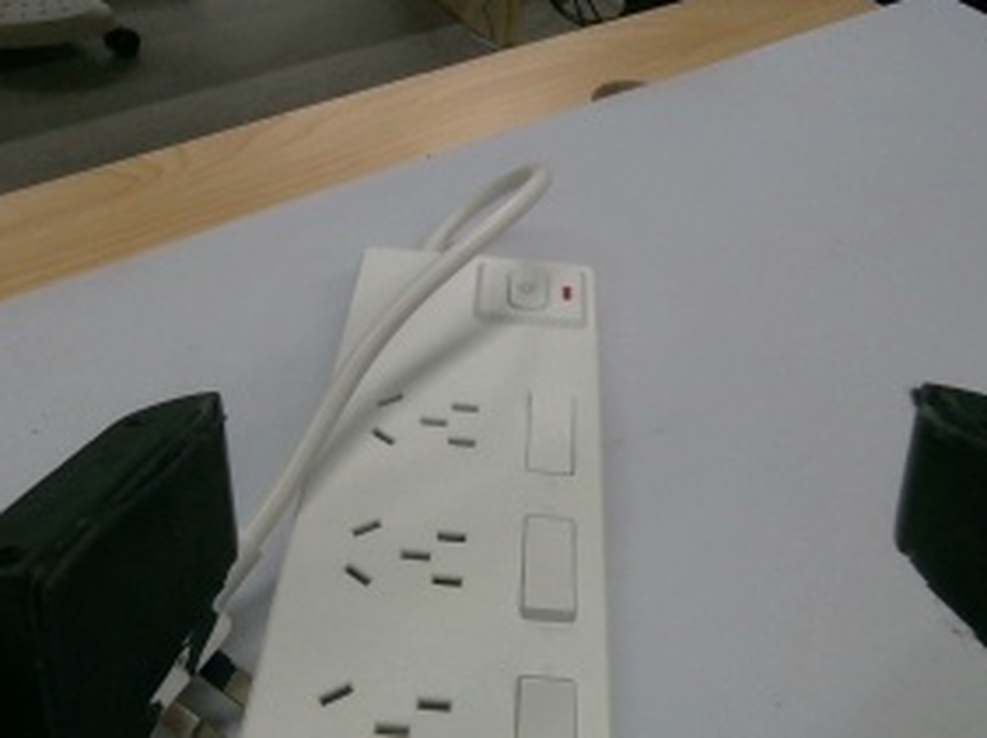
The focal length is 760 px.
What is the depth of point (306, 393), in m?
0.266
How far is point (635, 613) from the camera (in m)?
0.222
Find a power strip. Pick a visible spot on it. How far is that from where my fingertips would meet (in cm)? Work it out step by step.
Where the fingertips would meet: pixel (552, 428), depth ≈ 11.4 cm
Power strip: pixel (432, 680), depth ≈ 18.2 cm
Forward = object depth - fingertip depth = 18.2 - 11.4 = 6.8 cm
Right of the fingertips ≈ -2.3 cm
Down from the fingertips ≈ 6.5 cm
Total distance = √(forward² + right² + down²) = √(6.8² + (-2.3)² + 6.5²) = 9.7 cm
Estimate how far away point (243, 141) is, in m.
0.395
